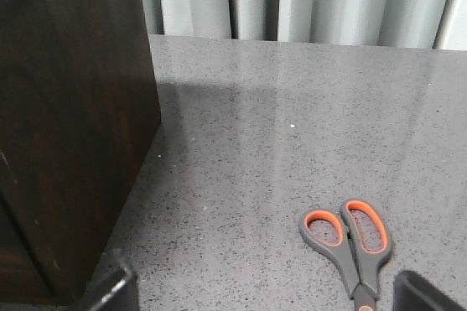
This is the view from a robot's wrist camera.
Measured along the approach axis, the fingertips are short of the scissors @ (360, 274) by 0.182 m.
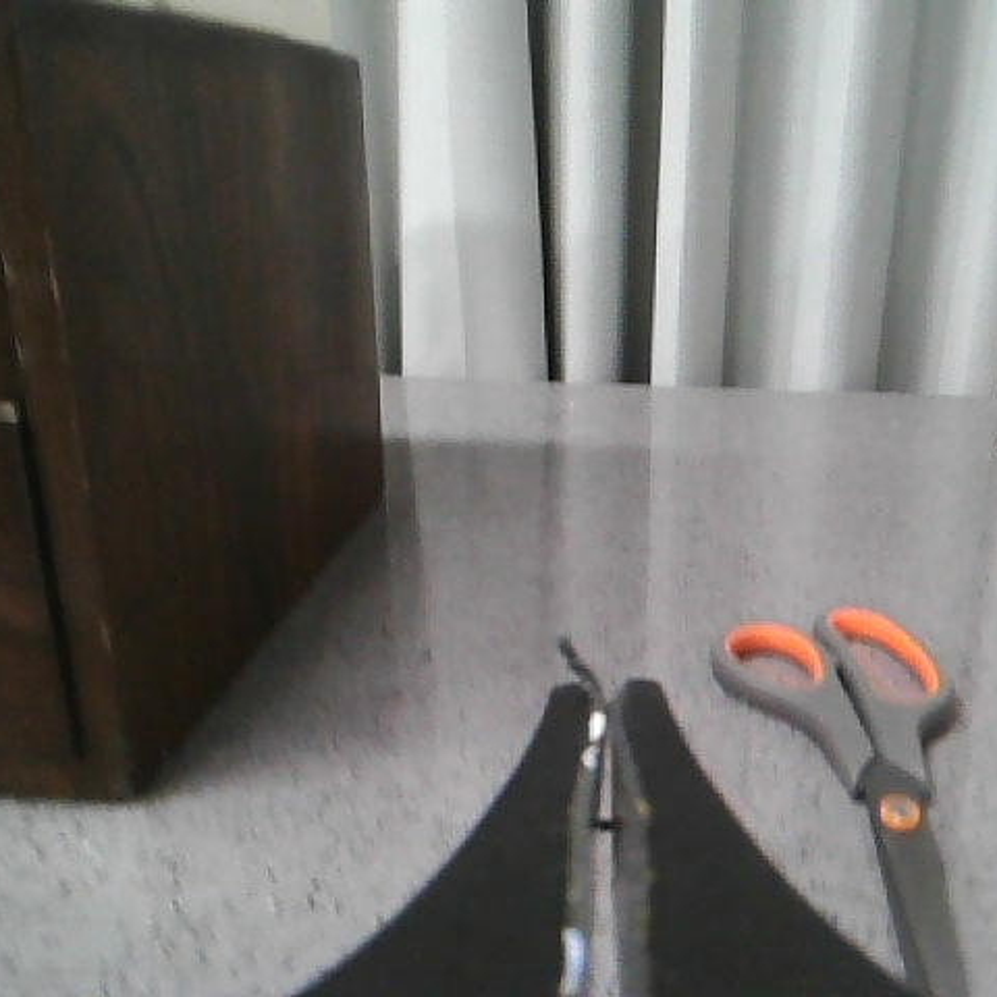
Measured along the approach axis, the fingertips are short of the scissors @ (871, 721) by 0.174 m.
